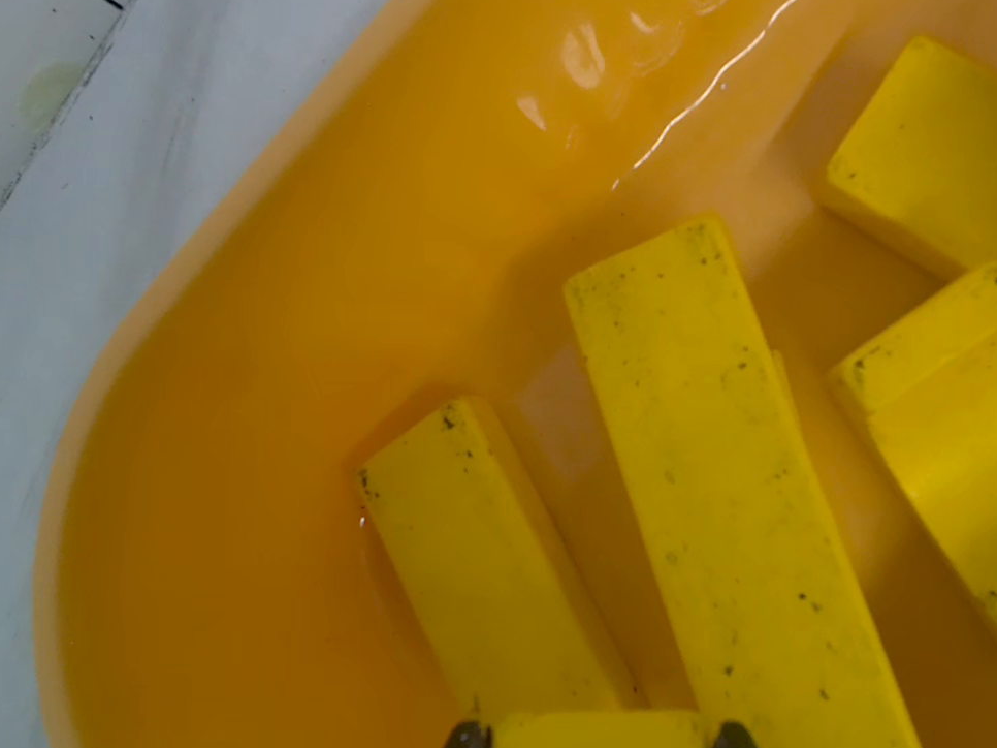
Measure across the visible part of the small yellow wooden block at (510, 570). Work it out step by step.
Real size ~ 3.1 cm
Opposite edges: (418, 618), (562, 544)
Size in pixels = sqrt((562 - 418)**2 + (618 - 544)**2) = 162 px
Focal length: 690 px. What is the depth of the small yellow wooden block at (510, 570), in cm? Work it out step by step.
Distance from the camera = focal length * real size / size in pixels = 690 * 3.1 / 162 = 13.2 cm
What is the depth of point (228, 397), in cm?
11.3
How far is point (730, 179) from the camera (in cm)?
14.1
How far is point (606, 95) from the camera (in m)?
0.130
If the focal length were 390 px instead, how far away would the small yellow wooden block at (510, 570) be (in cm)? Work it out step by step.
Distance from the camera = focal length * real size / size in pixels = 390 * 3.1 / 162 = 7.5 cm
